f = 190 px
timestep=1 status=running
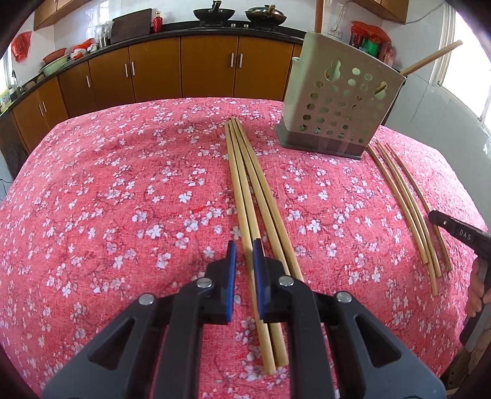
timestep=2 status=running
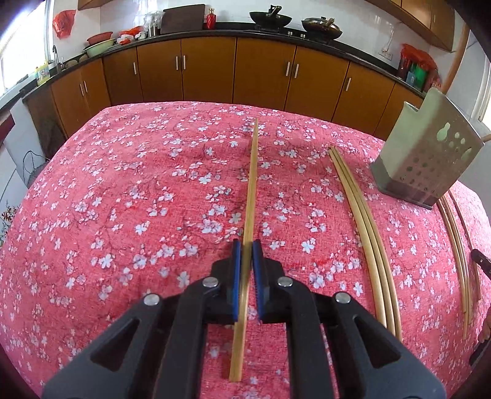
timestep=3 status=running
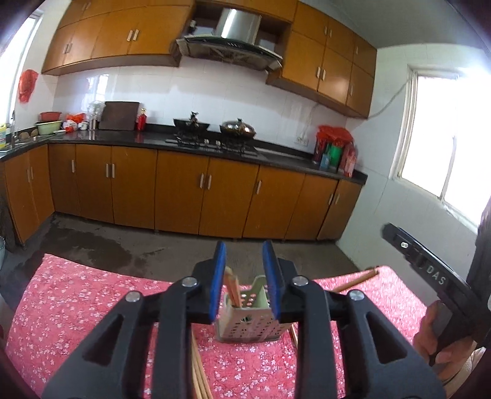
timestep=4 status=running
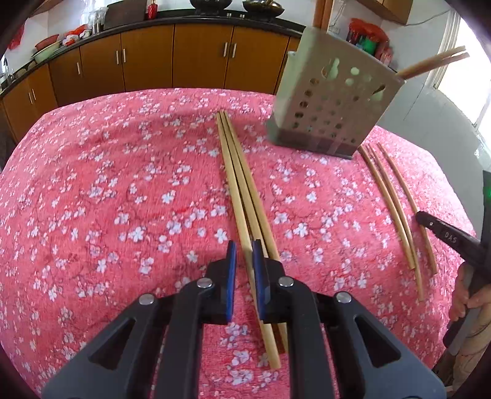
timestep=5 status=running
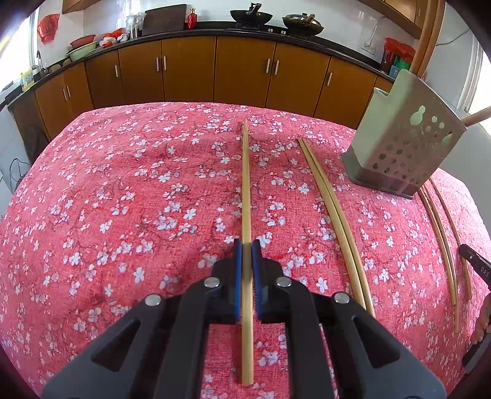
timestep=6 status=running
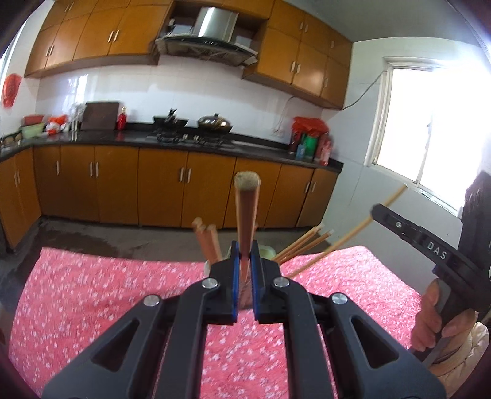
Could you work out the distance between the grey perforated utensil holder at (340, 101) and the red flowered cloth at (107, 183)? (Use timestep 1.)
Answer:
0.258 m
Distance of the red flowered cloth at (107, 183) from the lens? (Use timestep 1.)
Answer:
0.152 m
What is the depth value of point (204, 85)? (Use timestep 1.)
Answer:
1.118 m
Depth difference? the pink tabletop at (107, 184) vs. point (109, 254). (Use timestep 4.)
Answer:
0.032 m
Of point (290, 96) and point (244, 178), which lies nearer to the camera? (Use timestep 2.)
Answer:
Point (244, 178)
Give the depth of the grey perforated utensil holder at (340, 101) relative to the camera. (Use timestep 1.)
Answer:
0.164 m
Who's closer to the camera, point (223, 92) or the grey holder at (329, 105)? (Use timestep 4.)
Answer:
The grey holder at (329, 105)
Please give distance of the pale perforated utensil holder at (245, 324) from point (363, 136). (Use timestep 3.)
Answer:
2.122 m
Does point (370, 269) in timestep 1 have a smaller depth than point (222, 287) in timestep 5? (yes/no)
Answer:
No
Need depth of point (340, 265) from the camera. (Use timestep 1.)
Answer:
0.129 m
